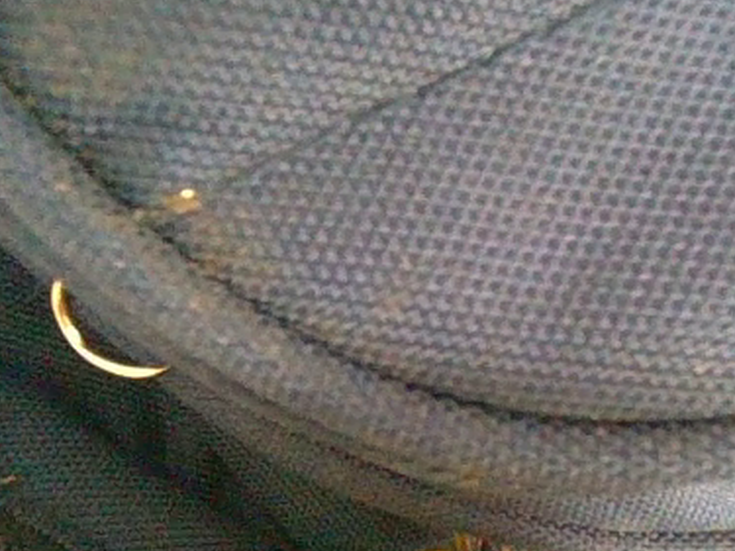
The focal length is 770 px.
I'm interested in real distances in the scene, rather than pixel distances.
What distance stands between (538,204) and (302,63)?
2.6 cm

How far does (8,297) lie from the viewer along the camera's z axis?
11.5 centimetres

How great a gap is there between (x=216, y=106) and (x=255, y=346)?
0.02m

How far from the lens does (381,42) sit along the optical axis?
7.5 cm

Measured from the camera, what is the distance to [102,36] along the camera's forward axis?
0.08 meters

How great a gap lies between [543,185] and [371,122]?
0.70 inches

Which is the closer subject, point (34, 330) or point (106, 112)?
point (106, 112)

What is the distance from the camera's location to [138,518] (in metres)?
0.12

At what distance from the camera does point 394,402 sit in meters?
0.08

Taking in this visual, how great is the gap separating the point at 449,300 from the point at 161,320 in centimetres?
2.9

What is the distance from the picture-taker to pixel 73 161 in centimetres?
7.9

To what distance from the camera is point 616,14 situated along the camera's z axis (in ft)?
0.24

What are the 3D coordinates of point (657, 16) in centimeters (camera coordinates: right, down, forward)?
(2.8, -2.5, 7.1)

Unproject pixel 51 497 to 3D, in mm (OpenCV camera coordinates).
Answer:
(-45, 32, 115)

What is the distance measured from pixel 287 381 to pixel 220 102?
2.8 cm

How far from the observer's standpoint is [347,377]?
0.08 metres

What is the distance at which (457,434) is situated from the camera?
3.05 inches

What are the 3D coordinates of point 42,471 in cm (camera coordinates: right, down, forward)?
(-4.6, 2.8, 11.6)

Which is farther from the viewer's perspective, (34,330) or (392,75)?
(34,330)

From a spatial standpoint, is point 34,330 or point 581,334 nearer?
point 581,334
